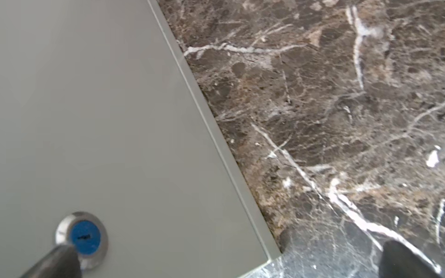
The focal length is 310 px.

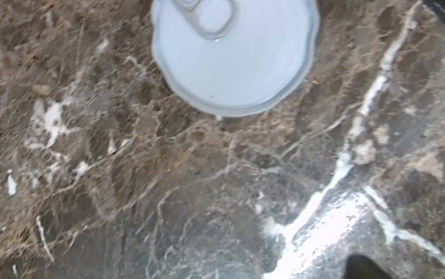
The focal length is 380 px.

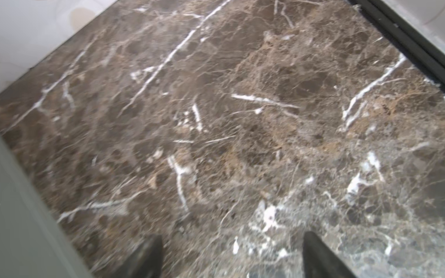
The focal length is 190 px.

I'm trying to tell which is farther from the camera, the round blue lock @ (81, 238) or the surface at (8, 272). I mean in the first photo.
round blue lock @ (81, 238)
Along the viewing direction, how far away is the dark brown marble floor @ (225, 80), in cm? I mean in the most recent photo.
26.1
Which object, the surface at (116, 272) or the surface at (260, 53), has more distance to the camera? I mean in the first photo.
surface at (260, 53)
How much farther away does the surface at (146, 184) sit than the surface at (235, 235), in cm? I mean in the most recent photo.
5.1
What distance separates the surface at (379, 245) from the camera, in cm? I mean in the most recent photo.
17.1
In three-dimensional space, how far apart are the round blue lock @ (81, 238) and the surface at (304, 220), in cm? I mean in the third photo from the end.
17.9
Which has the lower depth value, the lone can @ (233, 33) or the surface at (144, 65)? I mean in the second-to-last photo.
lone can @ (233, 33)
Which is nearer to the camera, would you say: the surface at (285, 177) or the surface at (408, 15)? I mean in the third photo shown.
surface at (285, 177)
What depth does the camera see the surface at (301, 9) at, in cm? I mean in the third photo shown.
24.8
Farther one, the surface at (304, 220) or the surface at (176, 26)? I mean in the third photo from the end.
surface at (176, 26)
